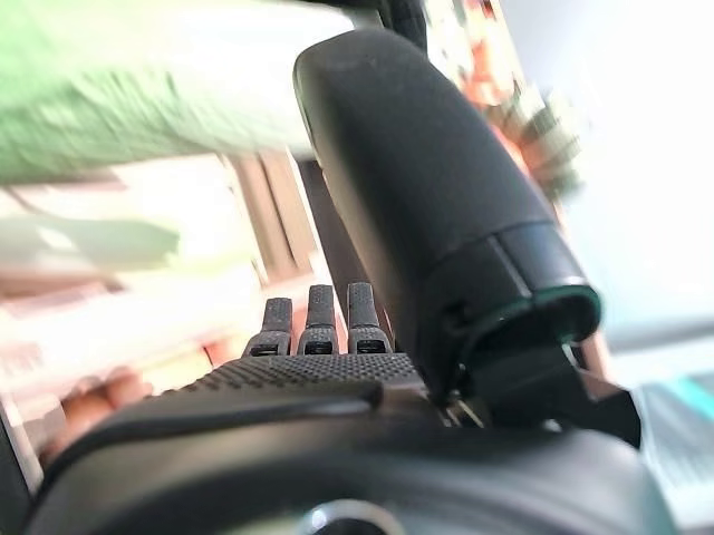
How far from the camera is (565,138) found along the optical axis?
0.497 m

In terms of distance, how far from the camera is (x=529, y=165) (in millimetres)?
526

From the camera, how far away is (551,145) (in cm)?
50.3

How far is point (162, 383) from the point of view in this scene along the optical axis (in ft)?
1.134

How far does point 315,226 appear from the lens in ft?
1.710

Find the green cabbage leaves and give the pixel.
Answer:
(135,100)
